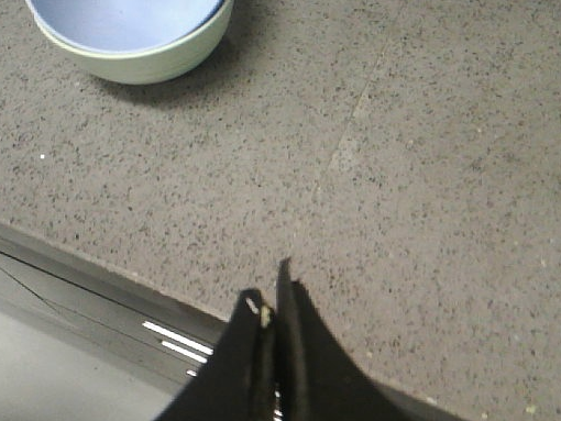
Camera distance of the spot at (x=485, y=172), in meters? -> Maybe 0.334 m.
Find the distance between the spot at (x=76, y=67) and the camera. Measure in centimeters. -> 38.6 cm, roughly.
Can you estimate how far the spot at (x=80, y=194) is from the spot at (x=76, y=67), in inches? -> About 4.2 in, straight-line.
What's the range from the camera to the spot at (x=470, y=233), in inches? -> The camera is 12.4 in from the spot at (x=470, y=233).
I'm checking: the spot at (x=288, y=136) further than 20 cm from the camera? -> yes
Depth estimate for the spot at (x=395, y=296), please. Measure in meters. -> Around 0.301 m.
